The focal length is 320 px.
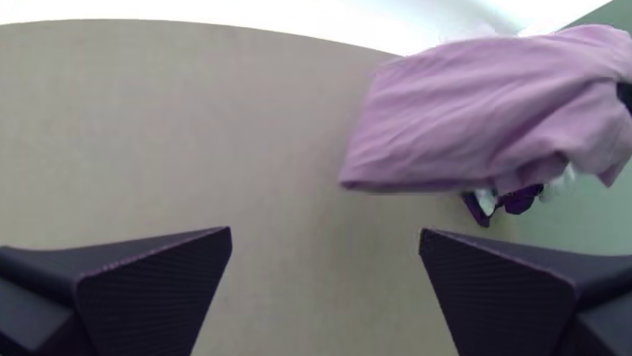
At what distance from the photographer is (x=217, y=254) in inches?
3.82

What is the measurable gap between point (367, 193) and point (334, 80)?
0.17 meters

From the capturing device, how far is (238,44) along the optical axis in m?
0.37

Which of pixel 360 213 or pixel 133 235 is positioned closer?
pixel 133 235

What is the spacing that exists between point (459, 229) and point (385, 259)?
7.55 inches

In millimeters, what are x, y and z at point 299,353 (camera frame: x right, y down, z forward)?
(-18, 192, 311)

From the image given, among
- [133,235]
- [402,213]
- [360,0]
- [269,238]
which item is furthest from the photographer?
[360,0]

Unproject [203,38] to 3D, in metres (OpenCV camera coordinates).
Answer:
(-0.139, -0.168, 0.346)

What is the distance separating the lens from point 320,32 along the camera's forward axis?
459 mm

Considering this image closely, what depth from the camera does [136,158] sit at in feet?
0.91

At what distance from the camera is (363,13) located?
0.53 metres

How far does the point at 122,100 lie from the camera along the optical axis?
279mm

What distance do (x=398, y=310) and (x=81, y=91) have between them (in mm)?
462

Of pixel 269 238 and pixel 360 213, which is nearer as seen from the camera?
pixel 269 238

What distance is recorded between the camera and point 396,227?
434mm

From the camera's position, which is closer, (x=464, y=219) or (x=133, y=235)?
(x=133, y=235)

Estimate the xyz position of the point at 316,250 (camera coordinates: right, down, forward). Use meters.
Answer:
(0.000, 0.083, 0.358)

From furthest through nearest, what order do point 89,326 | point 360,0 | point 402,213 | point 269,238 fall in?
1. point 360,0
2. point 402,213
3. point 269,238
4. point 89,326

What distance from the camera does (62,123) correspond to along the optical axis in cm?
23.7

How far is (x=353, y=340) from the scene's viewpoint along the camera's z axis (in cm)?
34.9

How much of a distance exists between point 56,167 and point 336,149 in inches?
13.02

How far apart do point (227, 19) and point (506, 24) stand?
0.76m

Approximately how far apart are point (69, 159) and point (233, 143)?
17.8 centimetres
